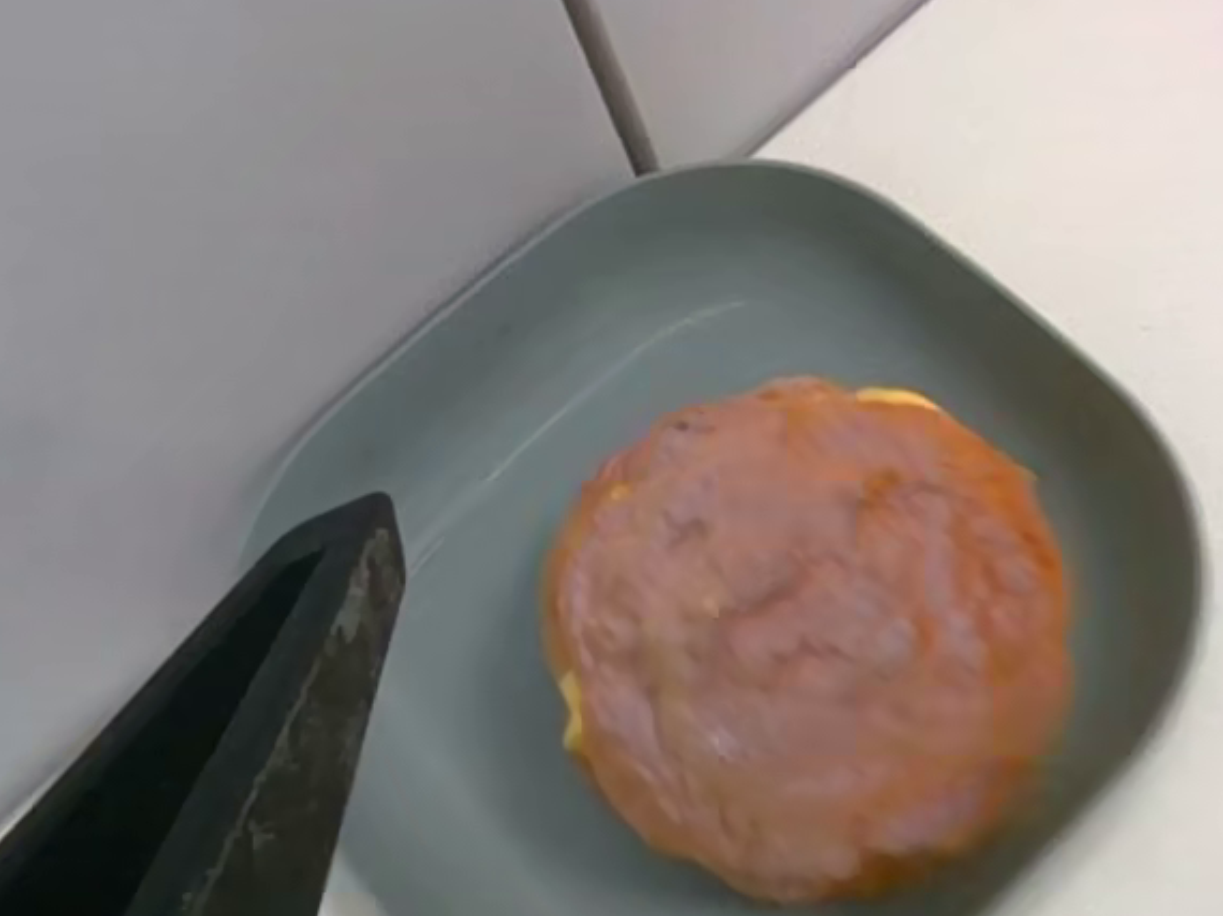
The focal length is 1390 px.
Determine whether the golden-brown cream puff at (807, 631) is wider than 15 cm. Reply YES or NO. NO.
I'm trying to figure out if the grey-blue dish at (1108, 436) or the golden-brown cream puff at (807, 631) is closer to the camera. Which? The golden-brown cream puff.
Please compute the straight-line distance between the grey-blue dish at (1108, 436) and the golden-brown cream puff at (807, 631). 6.6 cm.
